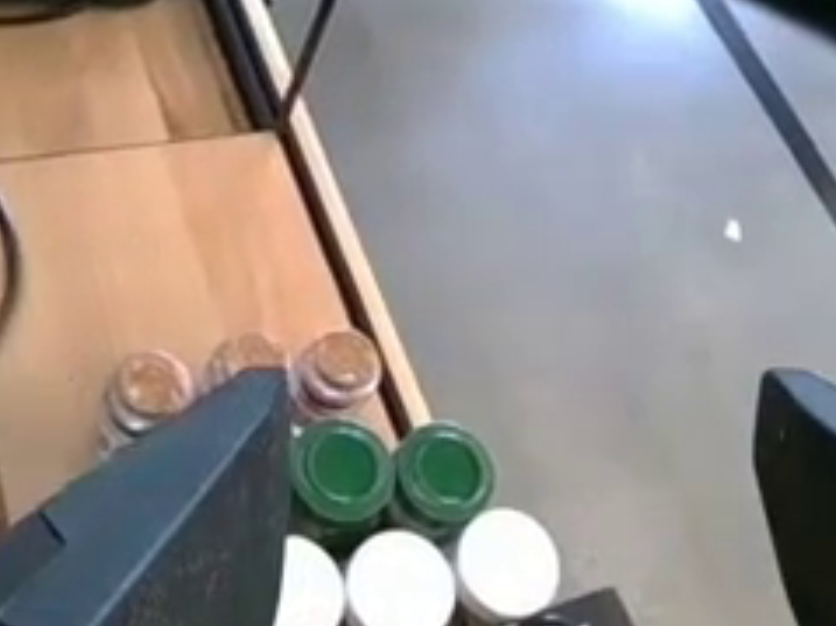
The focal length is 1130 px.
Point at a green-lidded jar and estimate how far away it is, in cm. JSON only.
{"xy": [344, 463], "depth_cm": 46.5}
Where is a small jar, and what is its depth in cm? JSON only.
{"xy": [148, 389], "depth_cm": 50.2}
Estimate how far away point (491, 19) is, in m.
2.140
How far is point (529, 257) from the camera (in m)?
1.831
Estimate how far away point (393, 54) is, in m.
2.003
